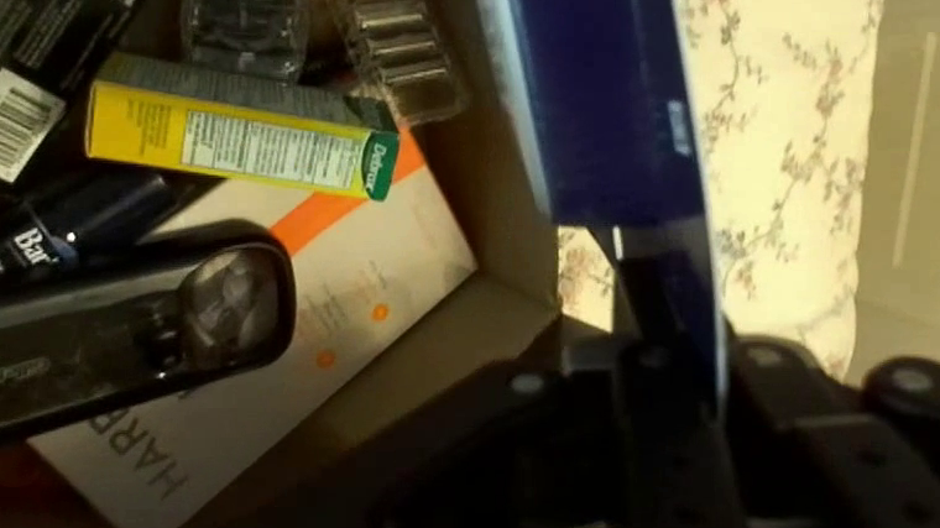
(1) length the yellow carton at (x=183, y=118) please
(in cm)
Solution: 10.7
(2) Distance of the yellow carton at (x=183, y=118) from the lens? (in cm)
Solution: 30.9
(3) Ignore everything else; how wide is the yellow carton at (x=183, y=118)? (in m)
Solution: 0.037
